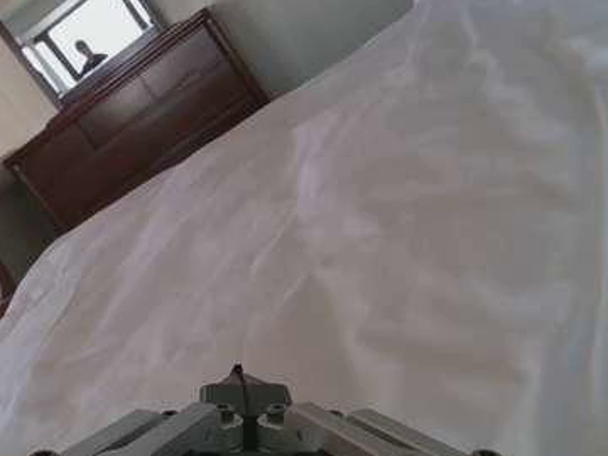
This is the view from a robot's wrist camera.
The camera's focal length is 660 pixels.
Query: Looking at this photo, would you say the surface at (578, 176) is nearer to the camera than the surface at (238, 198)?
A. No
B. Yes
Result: B
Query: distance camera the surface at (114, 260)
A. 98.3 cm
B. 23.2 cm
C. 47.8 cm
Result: A
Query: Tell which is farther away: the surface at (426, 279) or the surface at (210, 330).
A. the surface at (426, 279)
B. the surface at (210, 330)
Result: B
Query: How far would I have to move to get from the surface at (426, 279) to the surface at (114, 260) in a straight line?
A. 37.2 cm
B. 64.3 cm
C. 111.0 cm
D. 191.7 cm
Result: B
